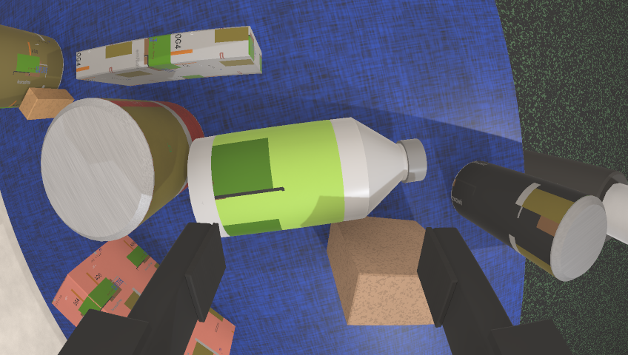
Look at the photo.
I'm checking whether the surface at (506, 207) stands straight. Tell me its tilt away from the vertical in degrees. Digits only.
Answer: 0
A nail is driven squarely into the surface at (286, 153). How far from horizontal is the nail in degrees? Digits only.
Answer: 56
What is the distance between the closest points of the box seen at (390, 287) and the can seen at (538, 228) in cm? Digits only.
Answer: 3.6
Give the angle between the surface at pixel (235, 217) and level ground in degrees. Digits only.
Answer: 24
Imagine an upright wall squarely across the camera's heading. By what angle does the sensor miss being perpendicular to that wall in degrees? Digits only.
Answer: 12
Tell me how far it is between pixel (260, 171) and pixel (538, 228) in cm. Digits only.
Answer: 16.3
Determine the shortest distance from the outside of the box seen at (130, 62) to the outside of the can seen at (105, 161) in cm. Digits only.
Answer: 1.6
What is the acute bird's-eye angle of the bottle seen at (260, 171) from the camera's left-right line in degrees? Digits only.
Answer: 7
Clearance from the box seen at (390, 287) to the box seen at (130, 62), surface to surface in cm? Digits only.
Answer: 12.3
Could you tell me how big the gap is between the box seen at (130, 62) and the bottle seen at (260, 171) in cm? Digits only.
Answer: 4.1
